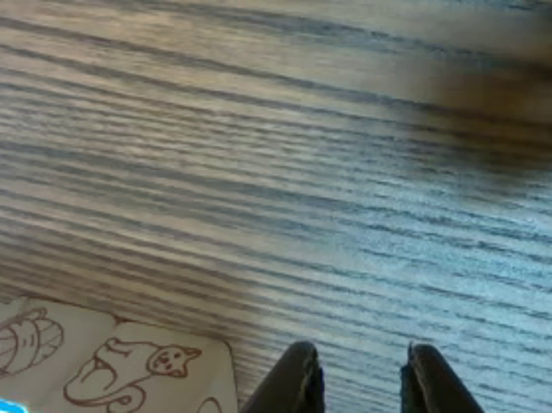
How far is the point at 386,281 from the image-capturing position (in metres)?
0.127

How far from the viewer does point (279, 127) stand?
11.9cm

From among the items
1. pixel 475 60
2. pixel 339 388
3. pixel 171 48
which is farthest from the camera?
pixel 339 388

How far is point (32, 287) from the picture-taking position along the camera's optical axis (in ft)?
0.564

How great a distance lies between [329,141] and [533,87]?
3.7 cm

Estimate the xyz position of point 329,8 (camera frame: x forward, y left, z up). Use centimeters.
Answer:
(10.4, -0.9, 3.3)

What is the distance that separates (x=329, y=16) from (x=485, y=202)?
4.2 cm

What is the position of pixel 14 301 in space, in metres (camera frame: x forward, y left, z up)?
(0.175, 0.065, -0.023)

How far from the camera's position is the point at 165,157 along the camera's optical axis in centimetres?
13.4

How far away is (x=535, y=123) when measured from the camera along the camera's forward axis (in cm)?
9.9

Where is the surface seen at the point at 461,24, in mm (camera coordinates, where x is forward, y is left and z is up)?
(96, -29, 29)

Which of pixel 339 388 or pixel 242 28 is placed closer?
pixel 242 28

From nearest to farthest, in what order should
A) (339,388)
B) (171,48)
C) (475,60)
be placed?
(475,60) < (171,48) < (339,388)

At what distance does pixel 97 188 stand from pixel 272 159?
44 millimetres

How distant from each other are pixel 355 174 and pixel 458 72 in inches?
1.09

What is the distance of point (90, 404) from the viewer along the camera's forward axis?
0.465 ft

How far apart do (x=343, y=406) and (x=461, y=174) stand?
0.217ft

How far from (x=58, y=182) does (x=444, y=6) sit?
0.095 m

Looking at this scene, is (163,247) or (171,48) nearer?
(171,48)

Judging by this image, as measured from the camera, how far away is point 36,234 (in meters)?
0.161

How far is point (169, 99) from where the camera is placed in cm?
12.6

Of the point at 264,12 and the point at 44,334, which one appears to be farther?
the point at 44,334

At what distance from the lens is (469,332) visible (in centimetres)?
12.4
